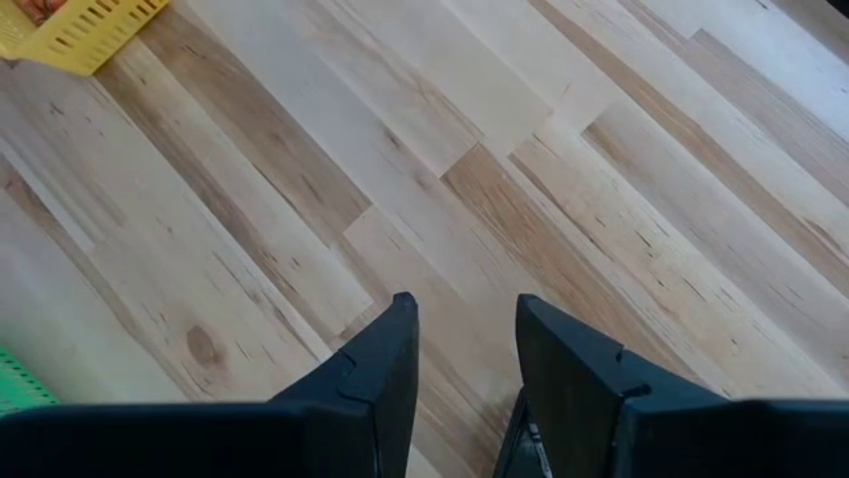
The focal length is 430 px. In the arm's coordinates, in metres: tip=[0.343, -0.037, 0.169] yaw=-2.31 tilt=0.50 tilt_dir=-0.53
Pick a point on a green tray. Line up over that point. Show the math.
Green tray: at (24, 393)
Where the gripper would land: (479, 302)
Error right in the picture: about -0.294 m
Error up in the picture: about -0.061 m
Picture right, in the arm's axes = (cos(yaw), sin(yaw)) = (cos(-2.31), sin(-2.31)) = (-0.674, -0.739)
Picture up, in the arm's axes = (-sin(yaw), cos(yaw)) = (0.739, -0.674)
Move = error right * picture right + error up * picture up = -0.294 * (-0.674, -0.739) + (-0.061) * (0.739, -0.674) = (0.153, 0.258) m
New position = tip + move = (0.343, -0.037) + (0.153, 0.258) = (0.496, 0.221) m
Length of the move = sqrt(0.153^2 + 0.258^2) = 0.300 m
Lined up before moving (within 0.02 m)? 0.300 >= 0.02, so no
